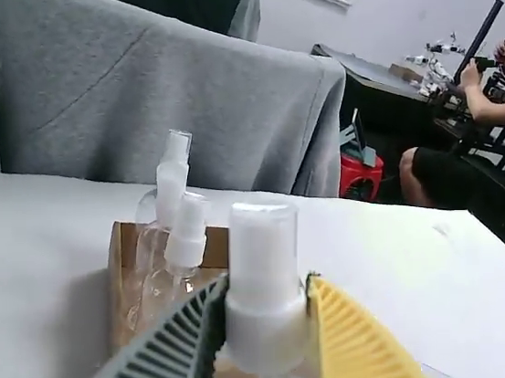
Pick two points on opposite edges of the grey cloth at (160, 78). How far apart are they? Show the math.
Real size ≈ 19.6 cm
Endpoints: (153, 183), (165, 17)
Apparent size = √((165 - 153)² + (183 - 17)²) = 166 px
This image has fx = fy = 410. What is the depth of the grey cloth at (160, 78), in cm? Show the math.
Depth = focal length · real size / apparent size = 410 · 19.6 / 166 = 48.4 cm
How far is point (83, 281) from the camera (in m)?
0.359
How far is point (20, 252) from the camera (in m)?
0.368
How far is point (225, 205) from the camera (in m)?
0.534
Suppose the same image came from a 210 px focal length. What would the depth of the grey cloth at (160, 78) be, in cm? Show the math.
Depth = focal length · real size / apparent size = 210 · 19.6 / 166 = 24.8 cm
